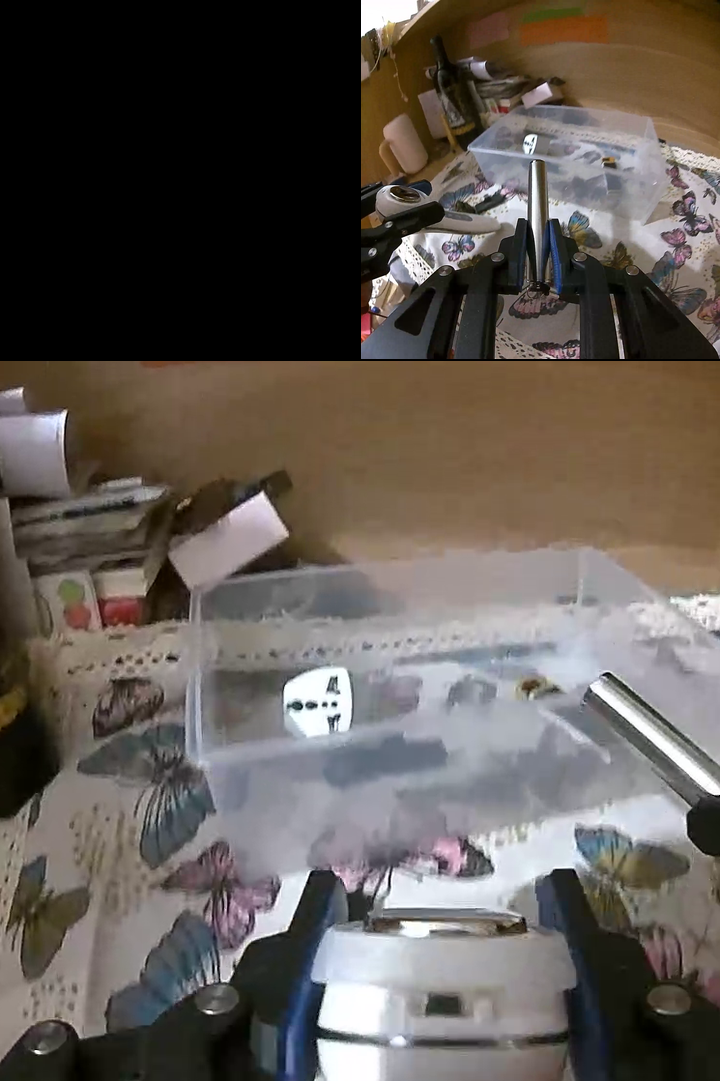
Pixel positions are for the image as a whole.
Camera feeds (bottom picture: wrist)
- What's the distance from my viewpoint to the metal cylinder at <656, 731>, in inches? Answer in a sentence.
- The photo places the metal cylinder at <656, 731> at a depth of 6.5in.
- Which is closer to the camera if you compare the butterfly cloth at <88, 915> and the surface at <704, 809>? Answer in a sentence.
- Between the butterfly cloth at <88, 915> and the surface at <704, 809>, the lens is nearest to the surface at <704, 809>.
- I need the actual distance from the metal cylinder at <656, 731> to the butterfly cloth at <88, 915>, not the on-screen one. Report lengths in inches. Answer in a sentence.
- The real-world distance between the metal cylinder at <656, 731> and the butterfly cloth at <88, 915> is approximately 9.2in.
- Please tell me the depth of the surface at <628, 706> as seen from the camera. Report lengths in inches. Answer in a sentence.
- In this image, the depth of the surface at <628, 706> is roughly 6.6in.
- Estimate the camera's range to the surface at <139, 886>. Report lengths in inches. Answer in a sentence.
- The range from the camera to the surface at <139, 886> is 9.6in.
- Please report how much more distance separates the camera from the surface at <283, 434> than from the surface at <138, 842>. Report lengths in inches. Answer in a sentence.
- Taking the surface at <138, 842> as the reference, the surface at <283, 434> is farther away by 4.7in.
